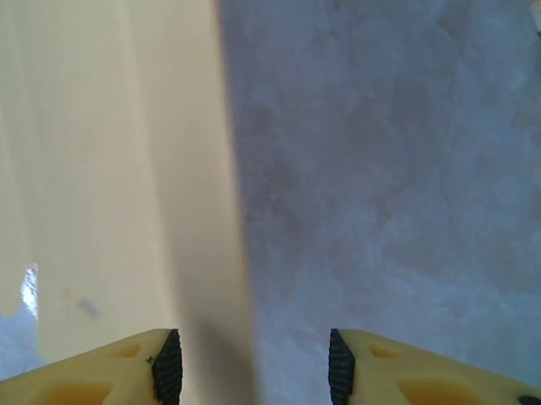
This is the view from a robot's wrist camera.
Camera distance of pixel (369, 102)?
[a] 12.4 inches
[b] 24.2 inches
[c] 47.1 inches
[a]
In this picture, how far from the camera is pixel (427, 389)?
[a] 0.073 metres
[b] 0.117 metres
[a]
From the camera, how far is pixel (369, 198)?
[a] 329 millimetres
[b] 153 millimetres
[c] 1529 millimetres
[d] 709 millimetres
[a]
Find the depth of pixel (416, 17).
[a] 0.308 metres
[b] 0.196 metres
[a]
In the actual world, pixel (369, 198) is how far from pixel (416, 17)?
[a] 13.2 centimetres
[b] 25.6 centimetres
[a]
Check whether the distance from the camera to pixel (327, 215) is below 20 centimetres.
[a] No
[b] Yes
[a]
